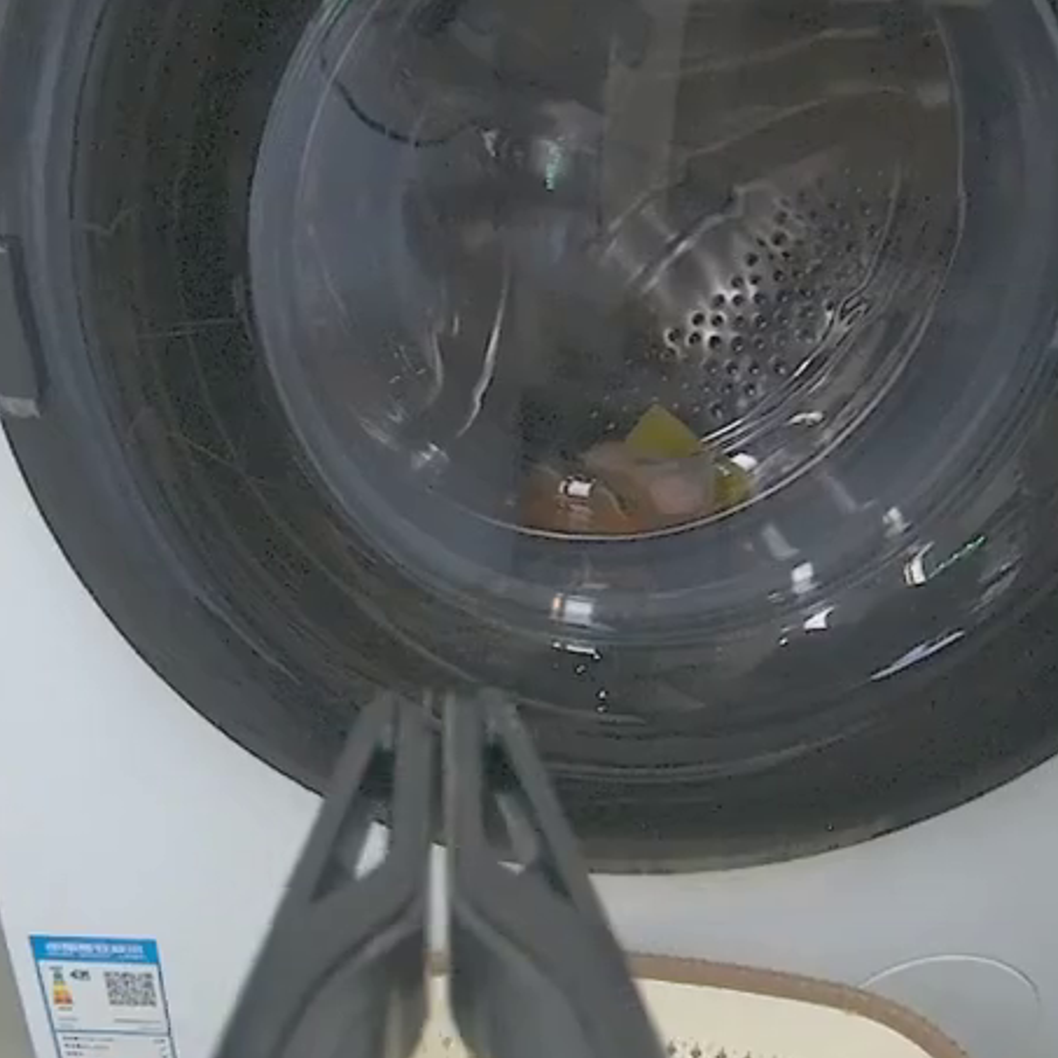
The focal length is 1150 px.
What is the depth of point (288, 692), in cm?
48.5
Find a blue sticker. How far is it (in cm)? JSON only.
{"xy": [101, 982], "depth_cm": 62.3}
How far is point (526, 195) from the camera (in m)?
0.45
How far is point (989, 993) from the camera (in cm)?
61.2
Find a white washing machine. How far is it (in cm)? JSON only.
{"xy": [652, 281], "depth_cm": 46.8}
